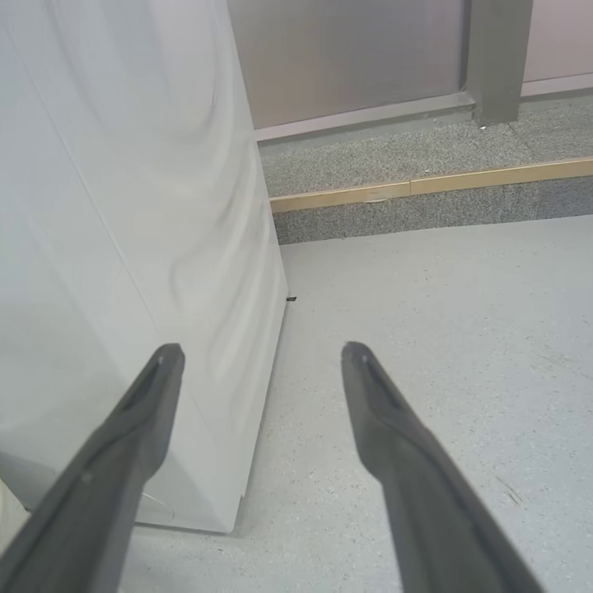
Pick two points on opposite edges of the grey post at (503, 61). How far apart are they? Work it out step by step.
Real size ~ 11.9 cm
Edge pixels: (467, 60), (525, 63)
Size in the image = sqrt((525 - 467)**2 + (63 - 60)**2) = 58 px
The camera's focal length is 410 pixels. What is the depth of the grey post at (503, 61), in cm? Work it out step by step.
Depth = focal length * real size / size in the image = 410 * 11.9 / 58 = 84.1 cm
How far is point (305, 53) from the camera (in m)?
0.95
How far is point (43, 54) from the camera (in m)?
0.21
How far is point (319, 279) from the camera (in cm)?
78.8
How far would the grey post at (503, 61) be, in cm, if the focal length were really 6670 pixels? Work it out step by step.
Depth = focal length * real size / size in the image = 6670 * 11.9 / 58 = 1368.5 cm
